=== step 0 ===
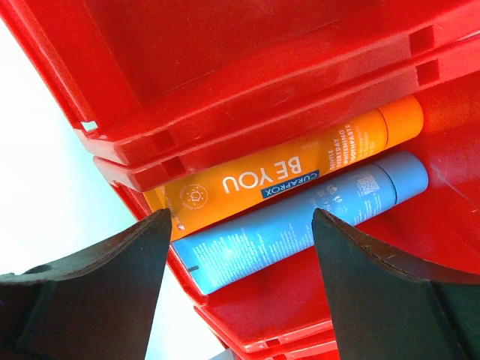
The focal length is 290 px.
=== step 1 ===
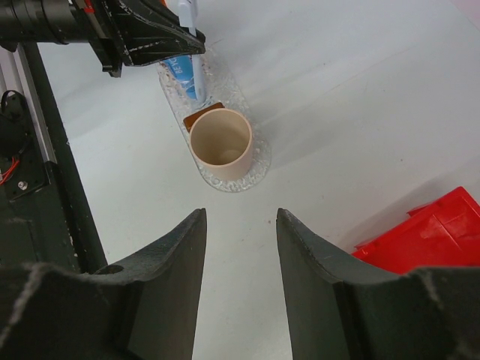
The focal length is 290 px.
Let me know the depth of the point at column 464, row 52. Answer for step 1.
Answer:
about 0.470 meters
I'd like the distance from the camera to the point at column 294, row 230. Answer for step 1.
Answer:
about 0.110 meters
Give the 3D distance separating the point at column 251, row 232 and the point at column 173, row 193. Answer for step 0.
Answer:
about 0.048 meters
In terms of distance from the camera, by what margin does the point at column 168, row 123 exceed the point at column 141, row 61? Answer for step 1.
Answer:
about 0.178 meters
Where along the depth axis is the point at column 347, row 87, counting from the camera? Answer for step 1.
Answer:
about 0.478 meters
